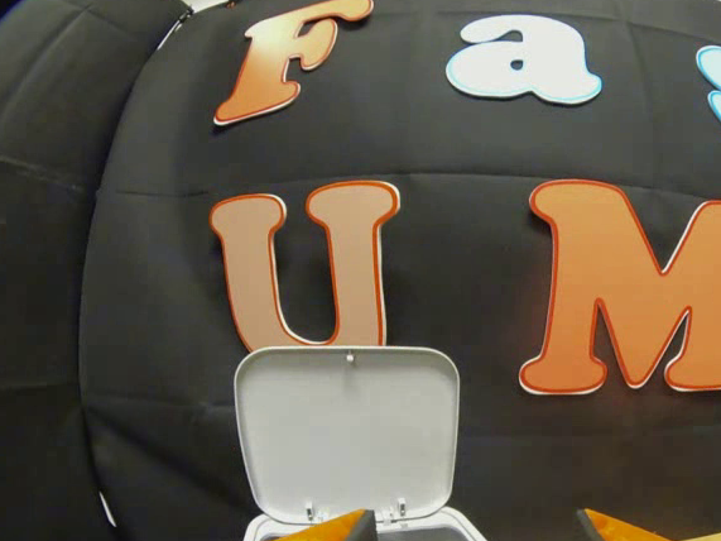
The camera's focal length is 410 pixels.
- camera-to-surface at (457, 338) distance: 522 millimeters.
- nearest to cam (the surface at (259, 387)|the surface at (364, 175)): The surface at (259, 387).
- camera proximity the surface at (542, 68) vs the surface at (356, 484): The surface at (356, 484).
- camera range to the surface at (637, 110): 477 millimeters.
